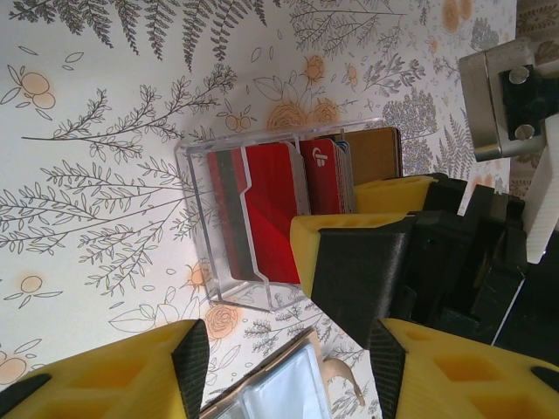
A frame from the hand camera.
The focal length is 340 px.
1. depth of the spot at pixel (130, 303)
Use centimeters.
Depth: 19.4 centimeters.
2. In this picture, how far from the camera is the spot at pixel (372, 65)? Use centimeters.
Its depth is about 30.7 centimeters.
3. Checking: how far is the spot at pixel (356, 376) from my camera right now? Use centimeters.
Its depth is about 35.1 centimeters.
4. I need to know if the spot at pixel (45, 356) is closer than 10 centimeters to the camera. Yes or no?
no
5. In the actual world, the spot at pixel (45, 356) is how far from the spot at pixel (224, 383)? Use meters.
They're about 0.118 meters apart.
